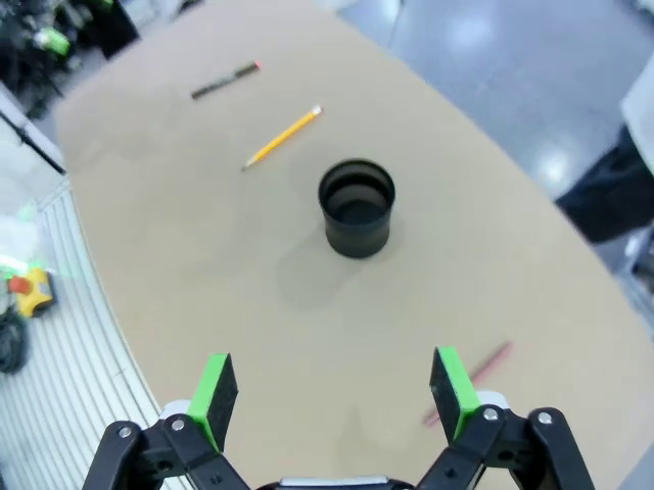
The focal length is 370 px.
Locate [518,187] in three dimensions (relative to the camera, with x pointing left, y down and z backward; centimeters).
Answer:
(-27.2, -9.6, -47.6)

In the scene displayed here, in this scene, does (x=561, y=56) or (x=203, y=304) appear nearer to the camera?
(x=203, y=304)

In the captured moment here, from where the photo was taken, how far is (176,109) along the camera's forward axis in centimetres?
58.4

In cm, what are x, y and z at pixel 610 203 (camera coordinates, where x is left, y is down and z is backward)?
(-73.2, -13.3, -75.7)

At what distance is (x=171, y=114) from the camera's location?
581 millimetres

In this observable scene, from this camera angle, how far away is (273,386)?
0.422m

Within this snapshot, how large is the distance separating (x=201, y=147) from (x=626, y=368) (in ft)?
2.339

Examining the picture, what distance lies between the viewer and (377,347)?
1.399 feet

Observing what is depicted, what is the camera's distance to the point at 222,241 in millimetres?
490

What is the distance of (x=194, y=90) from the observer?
23.40 inches

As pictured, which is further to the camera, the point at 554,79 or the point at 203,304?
the point at 554,79

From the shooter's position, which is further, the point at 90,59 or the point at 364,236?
the point at 90,59

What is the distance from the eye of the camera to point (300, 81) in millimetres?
575

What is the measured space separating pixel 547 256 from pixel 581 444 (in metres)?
0.259

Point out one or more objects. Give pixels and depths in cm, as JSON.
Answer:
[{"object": "holder", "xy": [357, 207], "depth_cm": 46.9}]

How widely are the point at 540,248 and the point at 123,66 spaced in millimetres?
864

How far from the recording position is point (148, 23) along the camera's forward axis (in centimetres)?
215.2

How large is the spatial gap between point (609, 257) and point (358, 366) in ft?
5.060
